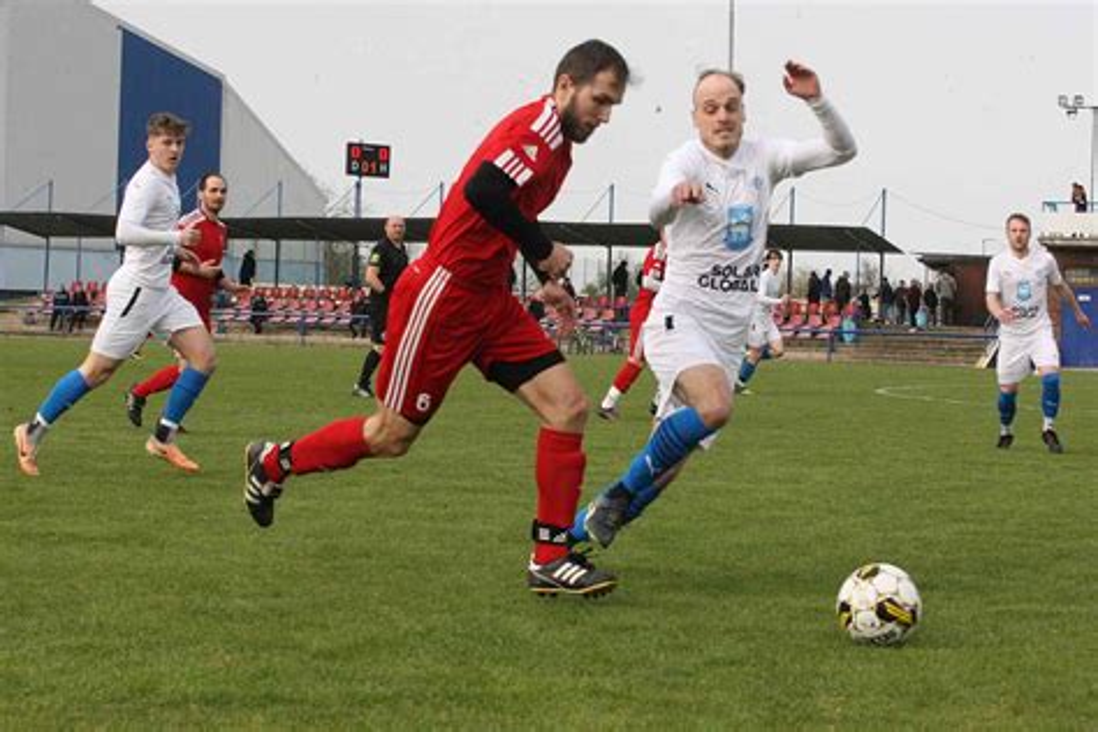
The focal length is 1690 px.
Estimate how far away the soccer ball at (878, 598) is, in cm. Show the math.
Edges: (834, 603), (922, 603)
Physical span ≈ 29.1 cm
Span in pixels = 922 - 834 = 88 px
Depth = focal length × physical span / span in pixels = 1690 × 29.1 / 88 = 558.9 cm
